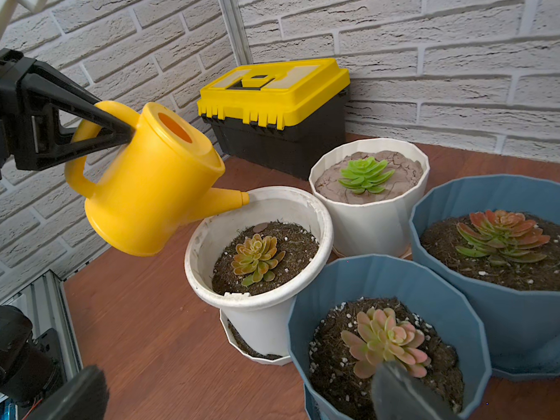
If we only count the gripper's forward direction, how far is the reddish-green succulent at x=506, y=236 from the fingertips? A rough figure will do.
15 centimetres
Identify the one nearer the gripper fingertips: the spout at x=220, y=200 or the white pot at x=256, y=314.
the white pot
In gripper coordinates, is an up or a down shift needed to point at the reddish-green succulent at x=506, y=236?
down
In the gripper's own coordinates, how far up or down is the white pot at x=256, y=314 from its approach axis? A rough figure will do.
down by 11 centimetres
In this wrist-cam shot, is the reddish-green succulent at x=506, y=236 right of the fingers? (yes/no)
yes
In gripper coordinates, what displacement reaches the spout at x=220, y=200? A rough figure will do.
left by 3 centimetres, then down by 4 centimetres, then forward by 25 centimetres
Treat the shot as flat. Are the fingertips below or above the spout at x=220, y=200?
below
